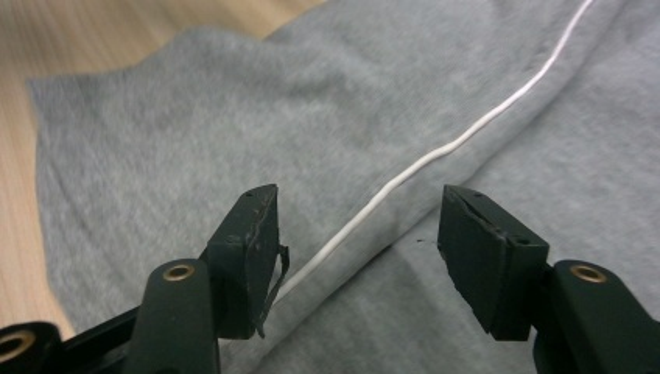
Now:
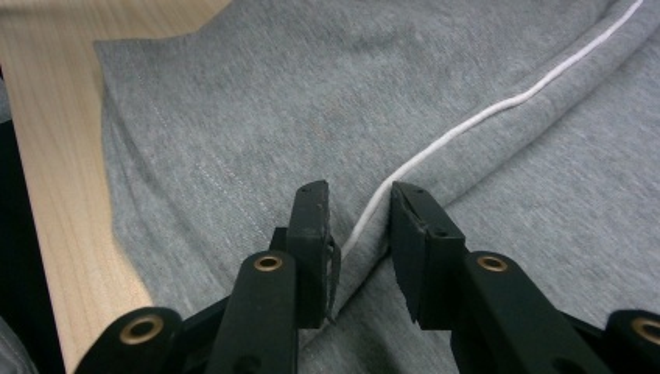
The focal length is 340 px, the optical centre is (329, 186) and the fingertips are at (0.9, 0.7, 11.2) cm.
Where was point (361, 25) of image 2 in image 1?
[296, 72]
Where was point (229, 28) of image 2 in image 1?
[168, 69]
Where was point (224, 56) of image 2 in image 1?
[164, 97]
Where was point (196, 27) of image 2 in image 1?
[138, 60]
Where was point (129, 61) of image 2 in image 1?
[64, 100]
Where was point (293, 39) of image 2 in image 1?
[231, 83]
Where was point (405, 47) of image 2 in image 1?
[337, 95]
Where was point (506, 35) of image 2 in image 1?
[433, 80]
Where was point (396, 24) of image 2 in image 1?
[328, 72]
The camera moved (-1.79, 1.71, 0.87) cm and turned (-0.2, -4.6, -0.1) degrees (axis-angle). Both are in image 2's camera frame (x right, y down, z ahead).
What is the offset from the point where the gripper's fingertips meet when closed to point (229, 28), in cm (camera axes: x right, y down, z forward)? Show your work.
Same point in image 1: (168, 69)
Lens distortion: small
Corrected for the turn = (168, 69) rotated by (0.2, 4.6, 0.1) degrees = (200, 71)
Shift in y = 71 − 28 = 43 px
Pixels from centre = 71 − 186 = -115 px
Depth = (focal length × move down − pixels from centre × move ahead) ÷ shift = (340 × 1.71 − (-115) × 0.87) ÷ 43 = (581.4 − (-100.05)) ÷ 43 = 681.45 ÷ 43 = 15.8 cm
Right of the camera = (x − centre x) × depth ÷ focal length = (229 − 329) × 15.8 ÷ 340 = -4.6 cm
Down from the camera = (y − centre y) × depth ÷ focal length = (28 − 186) × 15.8 ÷ 340 = -7.3 cm
From the fingertips = (right, down, depth) − fingertips = (-4.6, -7.3, 15.8) − (0.9, 0.7, 11.2) = (-5.5, -8.0, 4.6) cm
Between the fingers? no
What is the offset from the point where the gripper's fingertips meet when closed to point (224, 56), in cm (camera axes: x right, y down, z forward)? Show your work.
Same point in image 1: (164, 97)
Lens distortion: small
Corrected for the turn = (164, 97) rotated by (0.2, 4.6, 0.1) degrees = (197, 99)
Shift in y = 99 − 56 = 43 px
Pixels from centre = 99 − 186 = -87 px
Depth = (focal length × move down − pixels from centre × move ahead) ÷ shift = (340 × 1.71 − (-87) × 0.87) ÷ 43 = (581.4 − (-75.69)) ÷ 43 = 657.09 ÷ 43 = 15.3 cm
Right of the camera = (x − centre x) × depth ÷ focal length = (224 − 329) × 15.3 ÷ 340 = -4.7 cm
Down from the camera = (y − centre y) × depth ÷ focal length = (56 − 186) × 15.3 ÷ 340 = -5.8 cm
From the fingertips = (right, down, depth) − fingertips = (-4.7, -5.8, 15.3) − (0.9, 0.7, 11.2) = (-5.6, -6.5, 4.1) cm
Between the fingers? no
